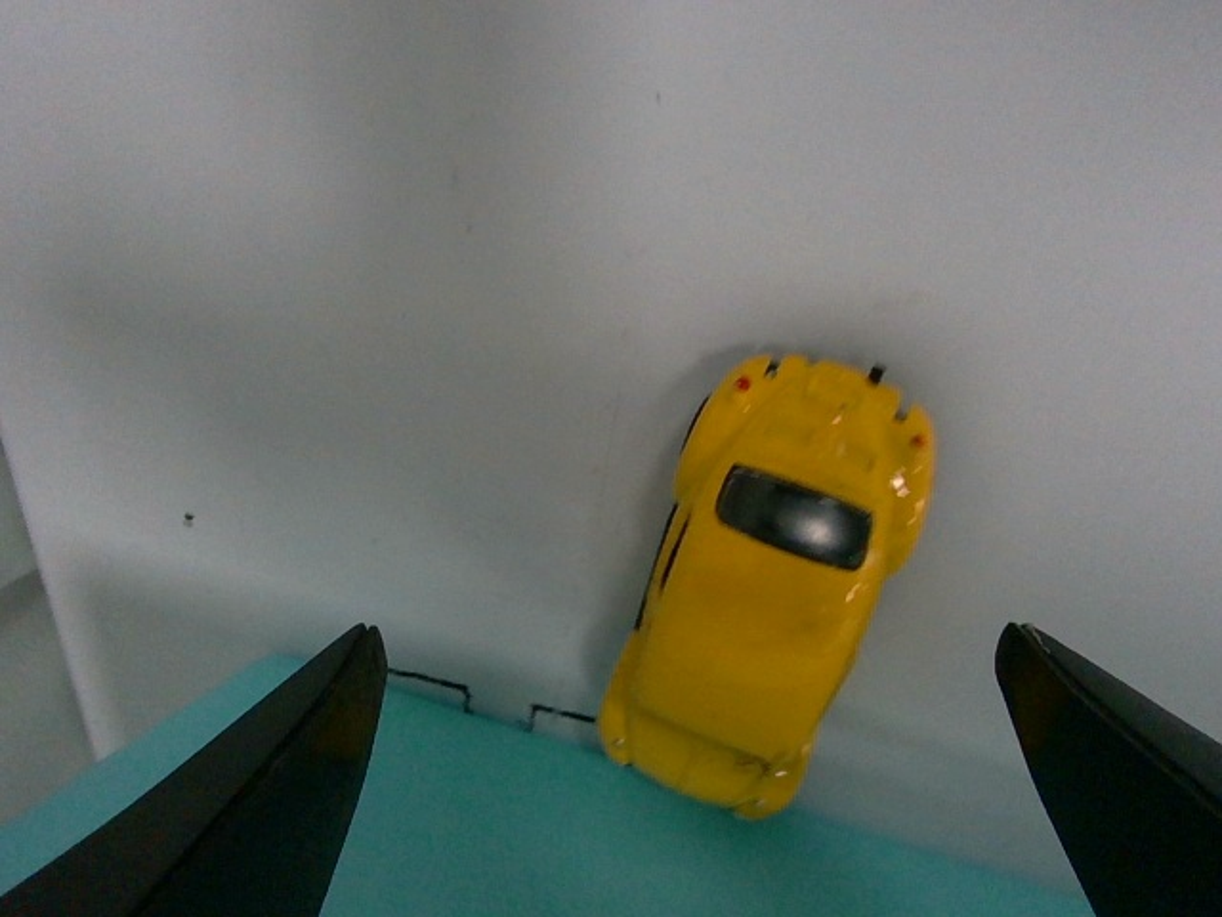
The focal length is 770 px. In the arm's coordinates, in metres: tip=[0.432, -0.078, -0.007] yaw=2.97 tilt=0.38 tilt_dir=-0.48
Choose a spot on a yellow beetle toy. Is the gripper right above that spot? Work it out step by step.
Yellow beetle toy: at (774, 595)
Going straight down, the gripper lands at: (723, 537)
Error right in the image ≈ 0.010 m
Error up in the image ≈ -0.006 m
Image right, in the arm's axes = (cos(yaw), sin(yaw)) = (cos(2.97), sin(2.97)) = (-0.985, 0.171)
Image up, in the arm's axes = (-sin(yaw), cos(yaw)) = (-0.171, -0.985)
Move = error right * image right + error up * image up = 0.010 * (-0.985, 0.171) + (-0.006) * (-0.171, -0.985) = (-0.009, 0.008) m
Target = tip + move = (0.432, -0.078) + (-0.009, 0.008) = (0.423, -0.070) m
Distance to move = sqrt((-0.009)^2 + 0.008^2) = 0.012 m
Lined up (within 0.02 m)? 0.012 < 0.02, so yes
